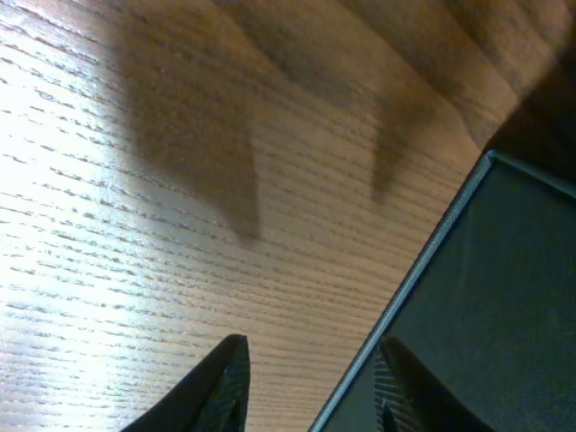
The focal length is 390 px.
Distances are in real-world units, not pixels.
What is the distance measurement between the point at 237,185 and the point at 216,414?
55mm

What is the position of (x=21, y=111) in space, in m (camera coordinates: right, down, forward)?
(-0.054, -0.021, 0.081)

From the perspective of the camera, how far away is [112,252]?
10.3 centimetres

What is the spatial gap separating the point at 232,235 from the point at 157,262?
0.02m

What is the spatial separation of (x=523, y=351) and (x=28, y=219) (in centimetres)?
13.1

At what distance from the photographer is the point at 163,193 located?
0.10 m

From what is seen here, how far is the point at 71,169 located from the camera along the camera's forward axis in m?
0.09

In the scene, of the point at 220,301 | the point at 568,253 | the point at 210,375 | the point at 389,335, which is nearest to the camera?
the point at 210,375

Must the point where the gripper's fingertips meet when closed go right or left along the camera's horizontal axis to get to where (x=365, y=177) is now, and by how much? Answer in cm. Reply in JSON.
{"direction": "right", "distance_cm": 1.8}

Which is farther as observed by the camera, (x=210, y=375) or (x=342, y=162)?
(x=342, y=162)

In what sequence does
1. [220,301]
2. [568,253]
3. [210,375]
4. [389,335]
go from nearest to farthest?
[210,375] → [568,253] → [220,301] → [389,335]

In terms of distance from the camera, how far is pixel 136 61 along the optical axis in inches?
3.24

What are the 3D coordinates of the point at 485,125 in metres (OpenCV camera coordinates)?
(0.060, -0.028, 0.115)

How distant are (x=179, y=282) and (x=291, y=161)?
0.156 feet

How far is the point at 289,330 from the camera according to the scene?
138 millimetres

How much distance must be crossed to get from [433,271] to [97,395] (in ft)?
0.39

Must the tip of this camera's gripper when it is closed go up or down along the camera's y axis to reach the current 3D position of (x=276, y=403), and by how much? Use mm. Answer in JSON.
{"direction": "down", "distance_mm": 42}

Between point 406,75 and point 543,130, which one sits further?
point 543,130

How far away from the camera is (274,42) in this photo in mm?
87

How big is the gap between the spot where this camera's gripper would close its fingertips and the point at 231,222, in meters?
0.04

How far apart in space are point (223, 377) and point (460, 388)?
0.08 meters

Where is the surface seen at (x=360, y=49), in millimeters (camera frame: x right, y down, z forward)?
(18, -40, 93)

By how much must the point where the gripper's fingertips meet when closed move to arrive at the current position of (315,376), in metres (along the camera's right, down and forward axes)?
(0.007, 0.031, 0.061)

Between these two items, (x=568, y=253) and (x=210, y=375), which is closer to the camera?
(x=210, y=375)

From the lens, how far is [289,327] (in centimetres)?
13.7

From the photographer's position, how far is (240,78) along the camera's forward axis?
0.293ft

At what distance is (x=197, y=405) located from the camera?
0.06 m
